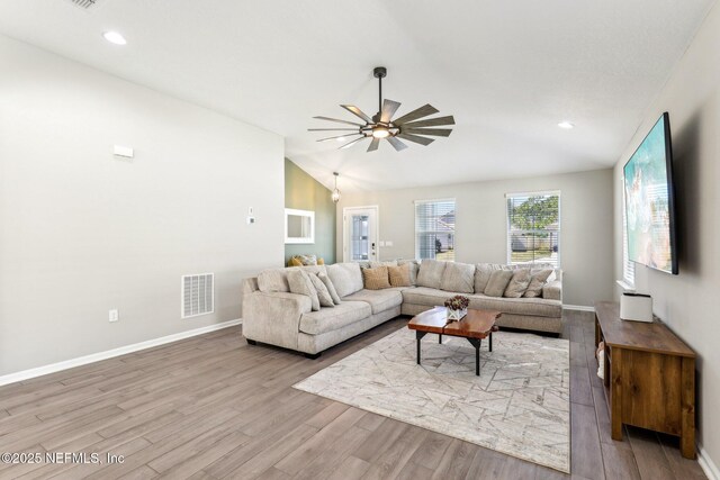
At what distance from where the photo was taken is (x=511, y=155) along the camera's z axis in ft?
18.2

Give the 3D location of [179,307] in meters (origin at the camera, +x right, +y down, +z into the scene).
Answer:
(-2.30, 0.86, 4.39)

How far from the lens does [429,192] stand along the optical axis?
24.1 feet

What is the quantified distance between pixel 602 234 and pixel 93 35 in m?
7.12

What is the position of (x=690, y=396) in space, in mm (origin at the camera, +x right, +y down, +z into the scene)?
(1891, 895, 1973)

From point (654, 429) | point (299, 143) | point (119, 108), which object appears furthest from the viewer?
point (299, 143)

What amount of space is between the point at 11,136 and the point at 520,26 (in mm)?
4355

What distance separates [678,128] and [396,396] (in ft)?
9.35

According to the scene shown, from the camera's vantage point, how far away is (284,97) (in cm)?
436

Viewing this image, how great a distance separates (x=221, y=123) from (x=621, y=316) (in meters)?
5.10

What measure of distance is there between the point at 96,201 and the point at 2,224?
747mm

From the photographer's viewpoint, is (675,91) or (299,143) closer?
(675,91)

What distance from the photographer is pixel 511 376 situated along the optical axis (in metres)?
3.17

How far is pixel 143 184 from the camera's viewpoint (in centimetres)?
403

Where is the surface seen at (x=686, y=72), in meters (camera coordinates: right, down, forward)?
(2.18, -1.12, 2.30)

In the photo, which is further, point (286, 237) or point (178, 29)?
point (286, 237)

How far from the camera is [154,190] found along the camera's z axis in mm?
4145

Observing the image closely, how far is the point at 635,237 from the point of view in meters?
3.11

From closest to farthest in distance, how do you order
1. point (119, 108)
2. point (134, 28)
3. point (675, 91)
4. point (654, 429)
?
point (654, 429), point (675, 91), point (134, 28), point (119, 108)

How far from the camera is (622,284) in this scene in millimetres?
4426

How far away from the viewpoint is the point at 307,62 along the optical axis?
3.51 metres

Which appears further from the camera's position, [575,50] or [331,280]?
[331,280]

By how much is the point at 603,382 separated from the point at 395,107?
9.69 feet
